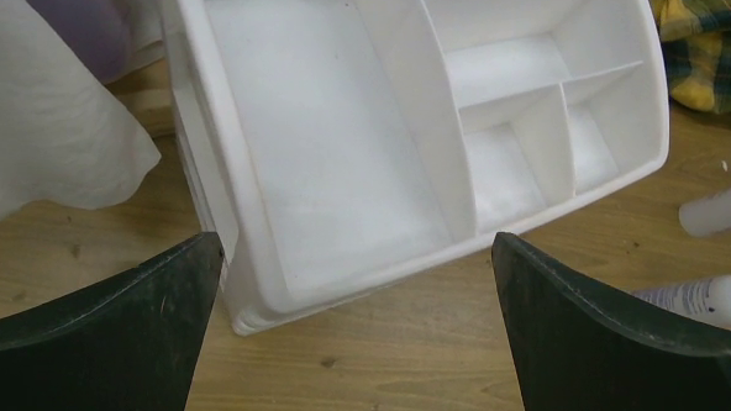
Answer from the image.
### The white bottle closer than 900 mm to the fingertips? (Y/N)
Y

